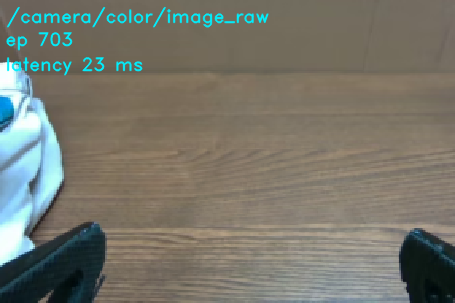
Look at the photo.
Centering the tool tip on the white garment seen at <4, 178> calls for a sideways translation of nine inches left.
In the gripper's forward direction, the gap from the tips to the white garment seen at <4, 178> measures seven inches.
